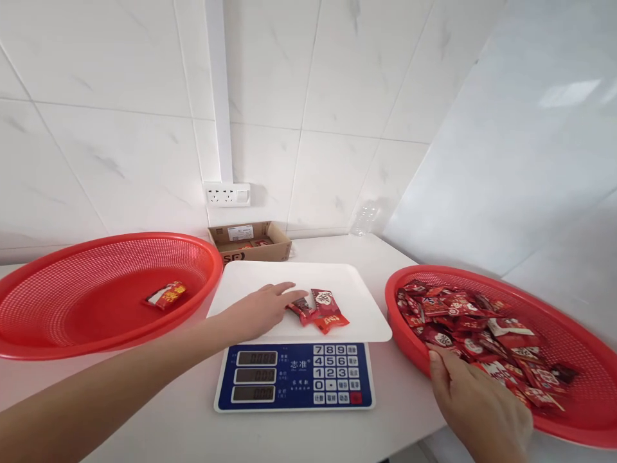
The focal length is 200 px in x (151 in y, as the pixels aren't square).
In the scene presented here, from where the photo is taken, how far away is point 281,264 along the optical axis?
47.7 cm

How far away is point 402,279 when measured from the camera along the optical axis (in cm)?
49.2

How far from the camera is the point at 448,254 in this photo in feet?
2.21

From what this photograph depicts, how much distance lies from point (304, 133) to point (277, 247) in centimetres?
39.8

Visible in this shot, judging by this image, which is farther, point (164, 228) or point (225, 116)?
point (164, 228)

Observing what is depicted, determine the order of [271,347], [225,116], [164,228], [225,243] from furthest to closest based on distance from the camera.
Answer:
[225,243]
[164,228]
[225,116]
[271,347]

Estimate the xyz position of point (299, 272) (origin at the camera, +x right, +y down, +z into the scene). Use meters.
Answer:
(-0.022, 0.123, 0.458)

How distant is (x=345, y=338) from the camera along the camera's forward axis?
0.33 metres

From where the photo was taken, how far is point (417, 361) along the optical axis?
0.34 metres

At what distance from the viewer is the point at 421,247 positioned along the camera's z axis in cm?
75.6

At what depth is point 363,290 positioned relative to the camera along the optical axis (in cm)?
42.7

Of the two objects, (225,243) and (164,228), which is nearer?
(164,228)

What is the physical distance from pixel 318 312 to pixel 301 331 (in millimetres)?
48

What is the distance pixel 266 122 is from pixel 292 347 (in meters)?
0.60

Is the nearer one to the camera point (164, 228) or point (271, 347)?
point (271, 347)

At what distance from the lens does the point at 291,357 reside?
12.19 inches

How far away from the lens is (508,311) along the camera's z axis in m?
0.48

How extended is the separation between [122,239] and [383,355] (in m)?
0.64

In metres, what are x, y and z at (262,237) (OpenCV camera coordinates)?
(-0.161, 0.028, 0.688)

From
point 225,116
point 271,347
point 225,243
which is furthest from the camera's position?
point 225,243

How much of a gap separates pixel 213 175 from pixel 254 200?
146 mm

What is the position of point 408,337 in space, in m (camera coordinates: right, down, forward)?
(0.156, 0.225, 0.336)

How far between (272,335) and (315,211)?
0.50 m
